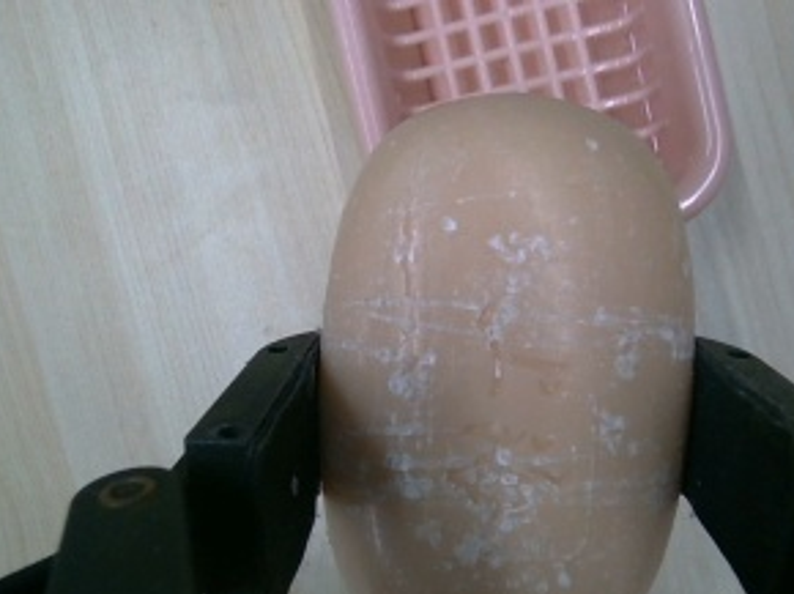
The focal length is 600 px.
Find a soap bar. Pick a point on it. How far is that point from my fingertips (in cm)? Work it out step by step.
Where the fingertips would meet: pixel (486, 362), depth ≈ 11.2 cm
Soap bar: pixel (507, 343), depth ≈ 7.6 cm
Ahead = object depth - fingertip depth = 7.6 - 11.2 = -3.6 cm
Right of the fingertips ≈ 0.0 cm
Down from the fingertips ≈ -0.5 cm
Total distance = sqrt(ahead^2 + right^2 + down^2) = sqrt((-3.6)^2 + 0.0^2 + (-0.5)^2) = 3.6 cm
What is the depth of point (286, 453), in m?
0.076
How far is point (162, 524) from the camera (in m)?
0.060
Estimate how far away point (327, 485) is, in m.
0.090
